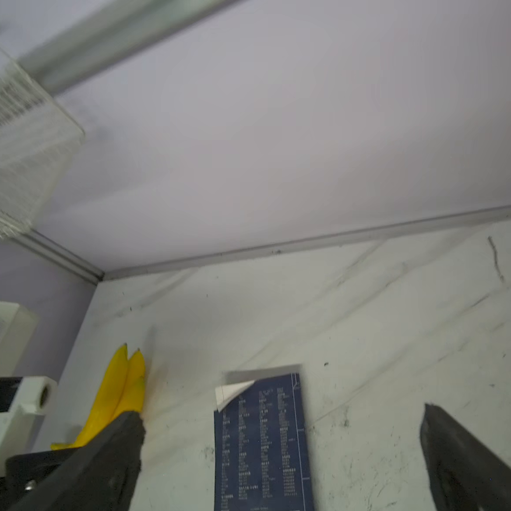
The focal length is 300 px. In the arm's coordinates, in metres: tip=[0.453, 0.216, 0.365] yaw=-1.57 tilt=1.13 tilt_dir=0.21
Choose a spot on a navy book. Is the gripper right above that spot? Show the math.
Navy book: pixel (262, 473)
Where the gripper would land: (391, 464)
Offset right in the image ≈ -0.158 m
Offset up in the image ≈ -0.007 m
Image right, in the arm's axes = (cos(yaw), sin(yaw)) = (cos(-1.57), sin(-1.57)) = (0.001, -1.000)
Image up, in the arm's axes = (-sin(yaw), cos(yaw)) = (1.000, 0.001)
Move = offset right * image right + offset up * image up = -0.158 * (0.001, -1.000) + (-0.007) * (1.000, 0.001) = (-0.007, 0.158) m
New position = tip + move = (0.453, 0.216) + (-0.007, 0.158) = (0.446, 0.374) m
Distance to move = sqrt((-0.007)^2 + 0.158^2) = 0.158 m
Lined up (within 0.02 m)? 0.158 >= 0.02, so no
